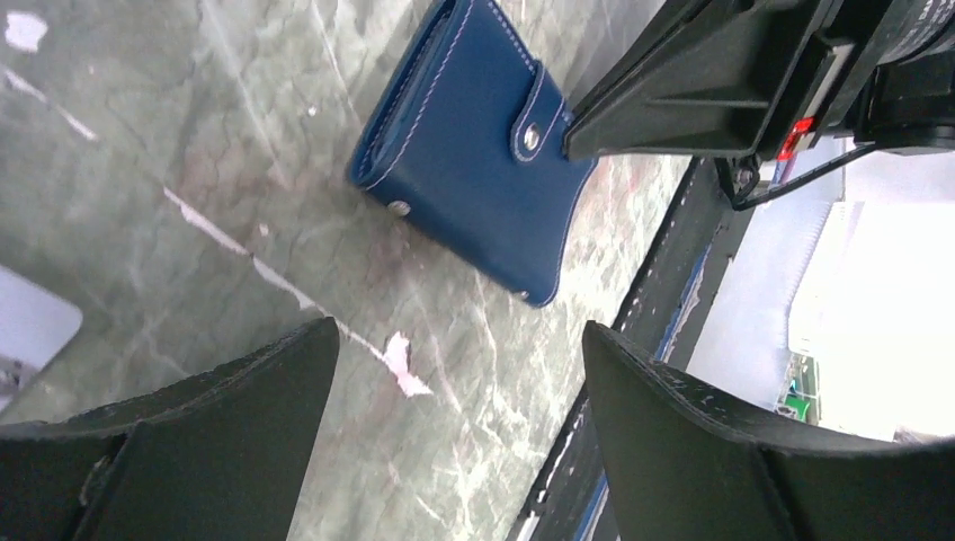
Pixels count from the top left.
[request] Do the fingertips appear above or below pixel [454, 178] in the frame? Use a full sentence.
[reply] The fingertips appear below pixel [454, 178] in the frame.
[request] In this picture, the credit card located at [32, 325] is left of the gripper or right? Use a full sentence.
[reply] For alignment with the credit card located at [32, 325], the direction of travel is left.
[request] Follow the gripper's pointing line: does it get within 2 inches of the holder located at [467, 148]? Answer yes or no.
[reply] yes
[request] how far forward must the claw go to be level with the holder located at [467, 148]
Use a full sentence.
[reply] Depth-wise, along the approach, the holder located at [467, 148] lies in front of the fingers by 5.4 centimeters.
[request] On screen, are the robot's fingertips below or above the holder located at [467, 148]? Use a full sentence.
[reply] In the camera image, the robot's fingertips are below the holder located at [467, 148].
